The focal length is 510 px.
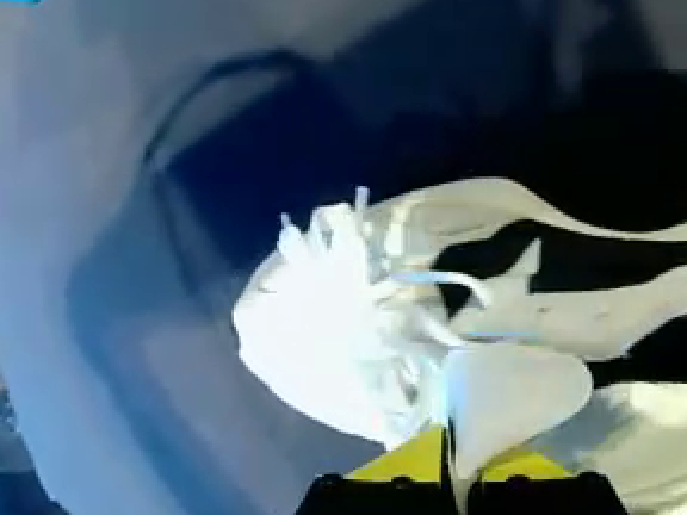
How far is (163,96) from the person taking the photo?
313 mm

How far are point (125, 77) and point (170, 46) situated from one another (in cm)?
5.6

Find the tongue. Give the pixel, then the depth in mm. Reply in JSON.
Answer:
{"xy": [511, 385], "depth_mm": 105}

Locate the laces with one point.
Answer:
(349,258)

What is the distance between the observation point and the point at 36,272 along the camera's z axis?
47.1 centimetres

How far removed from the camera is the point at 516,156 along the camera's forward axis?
20.5cm

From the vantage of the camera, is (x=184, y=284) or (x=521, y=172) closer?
(x=521, y=172)

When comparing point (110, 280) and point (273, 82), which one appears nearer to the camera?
point (273, 82)

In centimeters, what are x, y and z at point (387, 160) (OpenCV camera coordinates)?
(2.0, -4.6, 23.7)

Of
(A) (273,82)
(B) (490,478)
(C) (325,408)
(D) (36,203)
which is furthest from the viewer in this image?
(D) (36,203)

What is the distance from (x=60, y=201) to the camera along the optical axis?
1.356ft

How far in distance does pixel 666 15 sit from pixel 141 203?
33.7 centimetres

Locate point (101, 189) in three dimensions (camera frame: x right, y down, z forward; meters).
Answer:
(-0.197, -0.050, 0.369)

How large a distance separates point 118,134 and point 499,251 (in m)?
0.312

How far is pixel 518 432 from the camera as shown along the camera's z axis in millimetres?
99

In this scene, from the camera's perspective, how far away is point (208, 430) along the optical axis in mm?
355

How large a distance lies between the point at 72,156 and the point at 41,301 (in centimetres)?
18.2

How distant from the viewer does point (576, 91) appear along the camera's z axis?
0.186m

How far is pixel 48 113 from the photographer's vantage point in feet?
1.341
